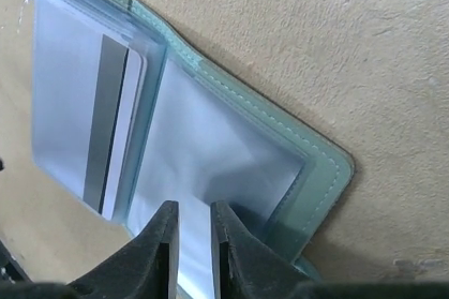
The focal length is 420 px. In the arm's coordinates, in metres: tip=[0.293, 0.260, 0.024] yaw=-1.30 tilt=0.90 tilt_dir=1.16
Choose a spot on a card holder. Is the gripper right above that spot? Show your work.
Card holder: pixel (141, 124)
Where the gripper would land: (210, 200)
Offset right in the image ≈ -0.031 m
Offset up in the image ≈ 0.024 m
Image right, in the arm's axes = (cos(yaw), sin(yaw)) = (cos(-1.30), sin(-1.30)) = (0.267, -0.964)
Image up, in the arm's axes = (-sin(yaw), cos(yaw)) = (0.964, 0.267)
Move = offset right * image right + offset up * image up = -0.031 * (0.267, -0.964) + 0.024 * (0.964, 0.267) = (0.015, 0.036) m
Target = tip + move = (0.293, 0.260) + (0.015, 0.036) = (0.308, 0.296) m
Distance to move = sqrt(0.015^2 + 0.036^2) = 0.039 m
Lined up (within 0.02 m)? 0.039 >= 0.02, so no
